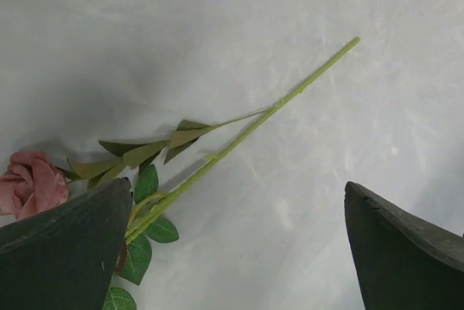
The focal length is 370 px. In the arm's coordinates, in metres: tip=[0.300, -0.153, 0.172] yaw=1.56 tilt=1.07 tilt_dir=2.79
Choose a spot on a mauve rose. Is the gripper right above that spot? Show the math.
Mauve rose: at (29, 190)
Going straight down, the gripper lands at: (135, 181)
Gap right in the image ≈ -0.070 m
Gap up in the image ≈ -0.005 m
Image right, in the arm's axes = (cos(yaw), sin(yaw)) = (cos(1.56), sin(1.56)) = (0.011, 1.000)
Image up, in the arm's axes = (-sin(yaw), cos(yaw)) = (-1.000, 0.011)
Move = gap right × image right + gap up × image up = -0.070 × (0.011, 1.000) + (-0.005) × (-1.000, 0.011) = (0.004, -0.070) m
Target = tip + move = (0.300, -0.153) + (0.004, -0.070) = (0.304, -0.223) m
Distance to move = √(0.004² + (-0.070)²) = 0.070 m
Lined up (within 0.02 m)? 0.070 ≥ 0.02, so no
